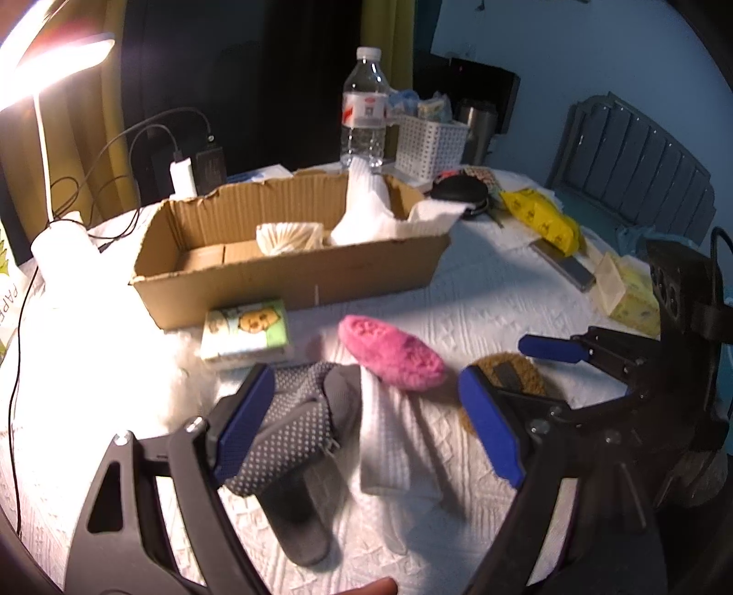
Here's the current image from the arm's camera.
> What's the depth of the white towel at column 393, row 484 in this frame in metres? Just the number.
0.114
> What's the depth of the pink fluffy plush at column 388, row 352 in this frame in metres? Just the number.
0.167
> Tell me the width of the pink fluffy plush at column 388, row 352 in the real world. In metres, please. Just the number.
0.032
> Next: overall length of the pink fluffy plush at column 388, row 352. In metres, please. Just the number.
0.074
